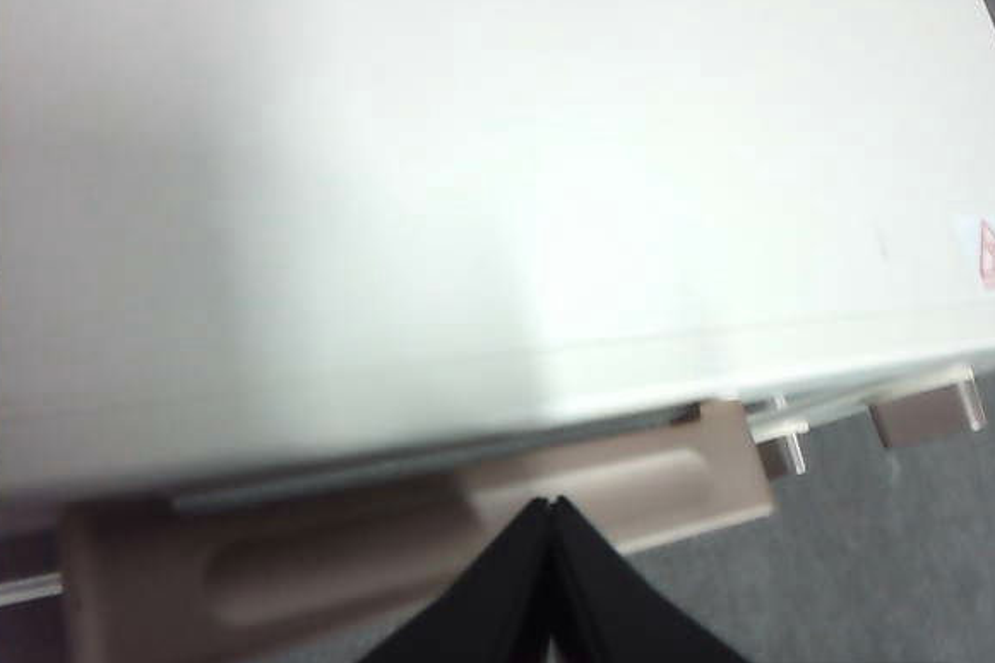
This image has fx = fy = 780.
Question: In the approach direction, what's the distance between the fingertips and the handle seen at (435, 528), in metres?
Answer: The handle seen at (435, 528) is 0.016 m ahead.

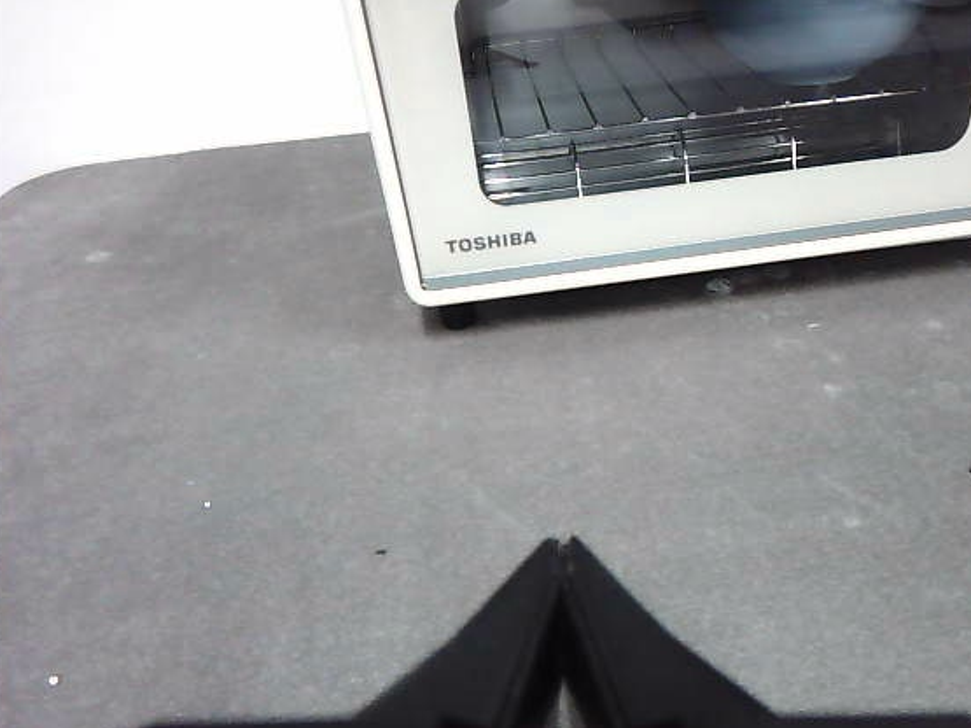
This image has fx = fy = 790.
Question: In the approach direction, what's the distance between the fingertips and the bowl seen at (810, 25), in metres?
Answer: The bowl seen at (810, 25) is 0.259 m ahead.

